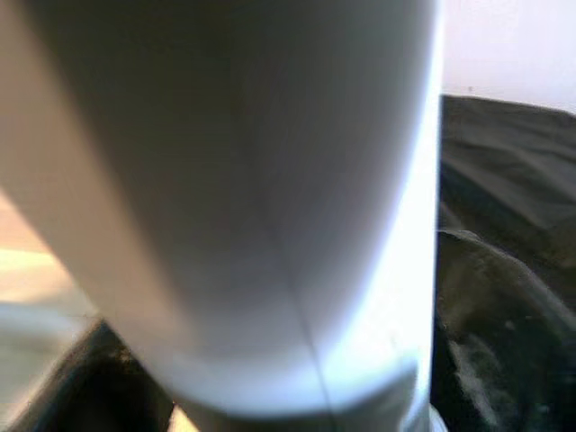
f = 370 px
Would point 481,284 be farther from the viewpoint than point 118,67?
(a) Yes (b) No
a
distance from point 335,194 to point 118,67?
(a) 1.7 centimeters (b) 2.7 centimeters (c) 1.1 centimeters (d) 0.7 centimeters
b
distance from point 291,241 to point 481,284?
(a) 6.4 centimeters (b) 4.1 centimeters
b
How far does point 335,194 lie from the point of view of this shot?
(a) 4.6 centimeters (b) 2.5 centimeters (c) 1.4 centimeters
a
